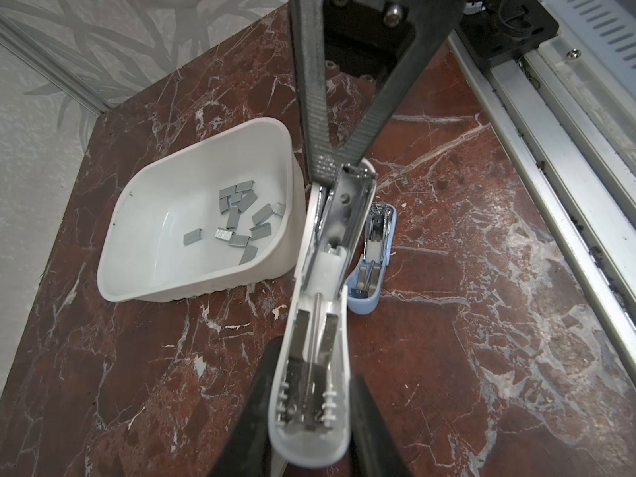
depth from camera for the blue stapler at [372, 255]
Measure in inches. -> Depth: 9.4 inches.
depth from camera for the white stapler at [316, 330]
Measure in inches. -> Depth: 4.0 inches.
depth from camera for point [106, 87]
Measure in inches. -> Depth: 25.6 inches.
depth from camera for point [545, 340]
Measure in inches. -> Depth: 7.4 inches.
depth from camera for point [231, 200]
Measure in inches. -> Depth: 13.4 inches.
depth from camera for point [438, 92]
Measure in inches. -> Depth: 11.6 inches.
